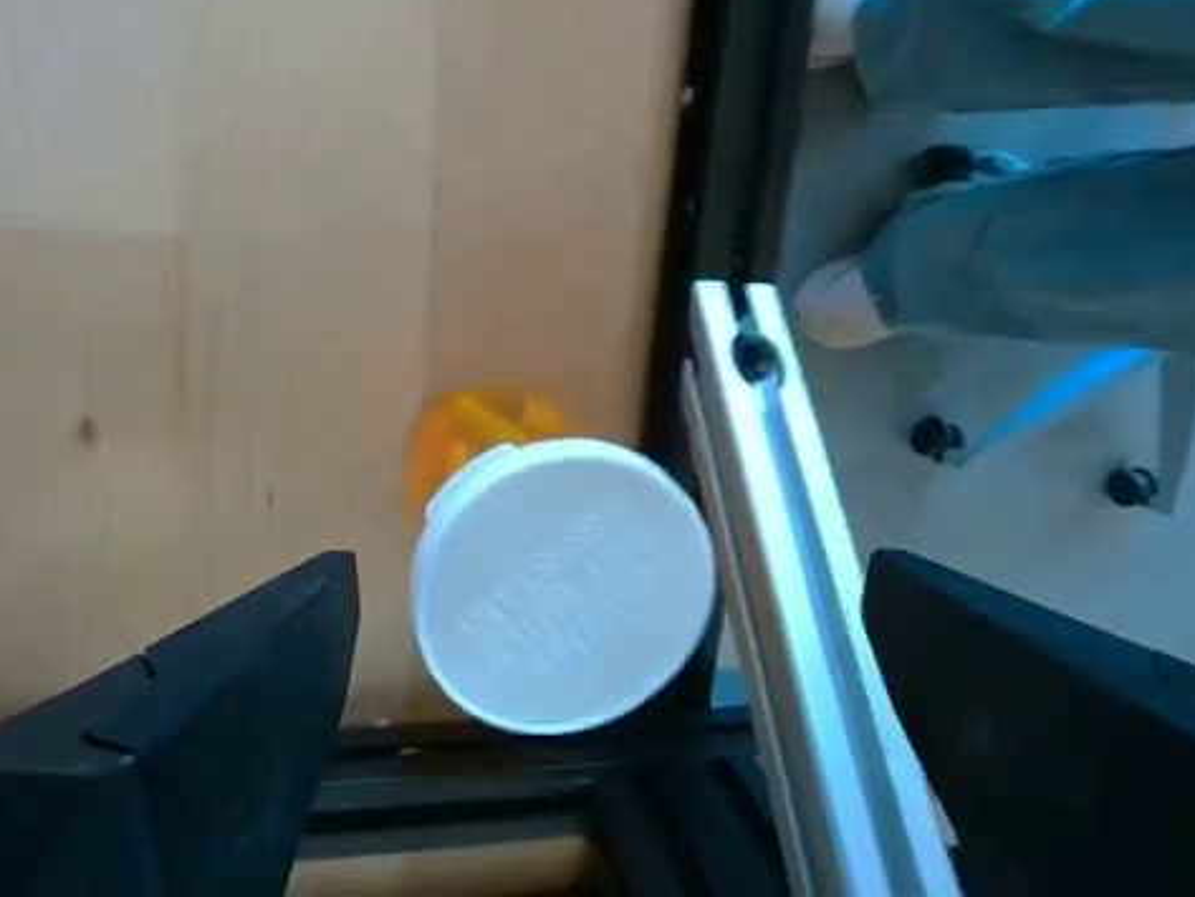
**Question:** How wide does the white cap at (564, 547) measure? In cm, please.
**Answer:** My estimate is 4.4 cm.

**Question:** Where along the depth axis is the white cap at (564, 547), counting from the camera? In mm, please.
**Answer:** Approximately 115 mm.

